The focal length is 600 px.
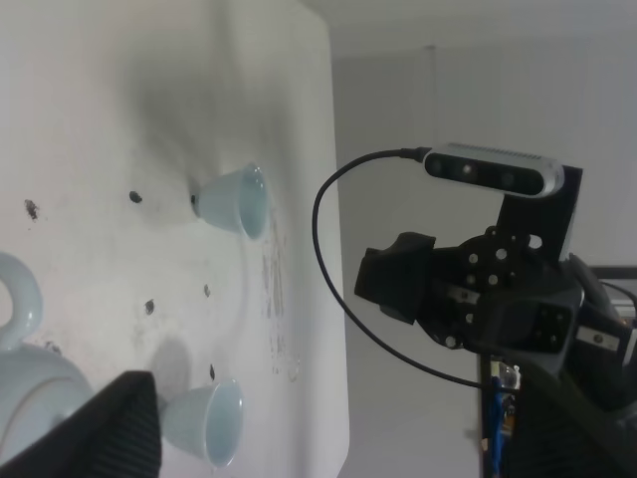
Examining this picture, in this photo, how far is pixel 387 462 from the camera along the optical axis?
1199 millimetres

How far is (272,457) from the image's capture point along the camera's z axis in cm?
58.5

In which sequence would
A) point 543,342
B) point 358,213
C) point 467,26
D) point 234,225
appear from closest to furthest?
point 543,342 → point 234,225 → point 467,26 → point 358,213

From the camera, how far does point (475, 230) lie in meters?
1.083

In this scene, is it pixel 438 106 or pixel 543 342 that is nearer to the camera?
pixel 543 342

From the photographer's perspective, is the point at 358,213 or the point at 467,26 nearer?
the point at 467,26

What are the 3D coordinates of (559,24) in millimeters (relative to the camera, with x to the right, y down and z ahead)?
(358, -320, 911)

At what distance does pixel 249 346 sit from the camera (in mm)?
546

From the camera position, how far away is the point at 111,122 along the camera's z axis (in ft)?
1.195

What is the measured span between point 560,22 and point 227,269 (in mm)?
681

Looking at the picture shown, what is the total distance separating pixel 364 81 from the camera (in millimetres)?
1029

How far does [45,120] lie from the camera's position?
311 millimetres

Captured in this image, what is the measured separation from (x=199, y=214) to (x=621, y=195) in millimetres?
789

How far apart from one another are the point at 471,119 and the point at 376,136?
0.520 feet

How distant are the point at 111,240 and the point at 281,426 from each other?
1.071 feet

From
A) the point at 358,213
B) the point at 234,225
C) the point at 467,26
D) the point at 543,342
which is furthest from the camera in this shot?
the point at 358,213

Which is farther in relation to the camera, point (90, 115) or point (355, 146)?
point (355, 146)

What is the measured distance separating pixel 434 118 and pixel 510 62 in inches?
5.69

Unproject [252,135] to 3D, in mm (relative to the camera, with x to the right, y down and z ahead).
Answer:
(-63, -98, 573)

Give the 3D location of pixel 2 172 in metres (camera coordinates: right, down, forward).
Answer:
(-0.146, -0.031, 0.282)

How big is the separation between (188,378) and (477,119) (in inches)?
29.00

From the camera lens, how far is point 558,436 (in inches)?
3.95

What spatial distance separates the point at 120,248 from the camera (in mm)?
367
